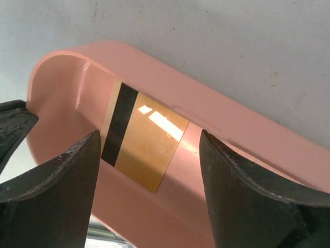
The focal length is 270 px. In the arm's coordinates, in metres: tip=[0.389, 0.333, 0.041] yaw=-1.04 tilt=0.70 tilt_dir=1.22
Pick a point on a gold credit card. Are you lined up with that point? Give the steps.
Gold credit card: pixel (155, 148)
Going straight down, the gripper lands at: (164, 124)
Gap right in the image ~ -0.007 m
Gap up in the image ~ -0.019 m
Image right, in the arm's axes = (cos(yaw), sin(yaw)) = (cos(-1.04), sin(-1.04)) = (0.506, -0.862)
Image up, in the arm's axes = (-sin(yaw), cos(yaw)) = (0.862, 0.506)
Move = gap right * image right + gap up * image up = -0.007 * (0.506, -0.862) + (-0.019) * (0.862, 0.506) = (-0.020, -0.004) m
Goal = tip + move = (0.389, 0.333) + (-0.020, -0.004) = (0.369, 0.329) m
Distance to move = sqrt((-0.020)**2 + (-0.004)**2) = 0.02040 m
Lined up (within 0.02 m)? 0.02040 >= 0.02, so no
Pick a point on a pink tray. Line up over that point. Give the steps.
Pink tray: pixel (234, 119)
Going straight down, the gripper lands at: (164, 124)
Gap right in the image ~ 0.045 m
Gap up in the image ~ 0.019 m
Image right, in the arm's axes = (cos(yaw), sin(yaw)) = (cos(-1.04), sin(-1.04)) = (0.506, -0.862)
Image up, in the arm's axes = (-sin(yaw), cos(yaw)) = (0.862, 0.506)
Move = gap right * image right + gap up * image up = 0.045 * (0.506, -0.862) + 0.019 * (0.862, 0.506) = (0.039, -0.029) m
Goal = tip + move = (0.389, 0.333) + (0.039, -0.029) = (0.428, 0.304) m
Distance to move = sqrt(0.039**2 + (-0.029)**2) = 0.049 m
Already lined up (within 0.02 m)? 0.049 >= 0.02, so no
